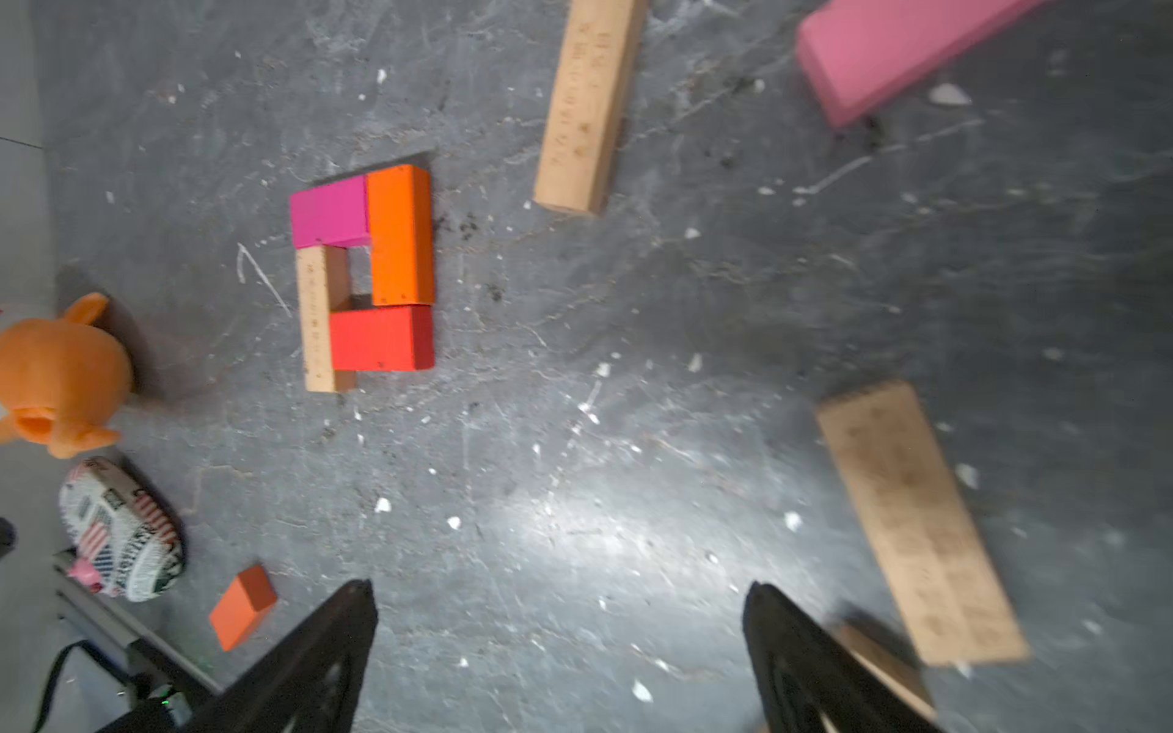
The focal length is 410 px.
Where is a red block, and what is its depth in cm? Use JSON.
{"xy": [380, 339], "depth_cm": 20.7}
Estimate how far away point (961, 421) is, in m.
0.126
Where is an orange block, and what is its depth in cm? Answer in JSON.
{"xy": [397, 187], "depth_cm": 19.4}
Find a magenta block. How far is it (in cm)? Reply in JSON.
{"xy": [327, 209], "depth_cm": 21.6}
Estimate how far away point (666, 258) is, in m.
0.159
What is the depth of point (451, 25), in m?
0.191
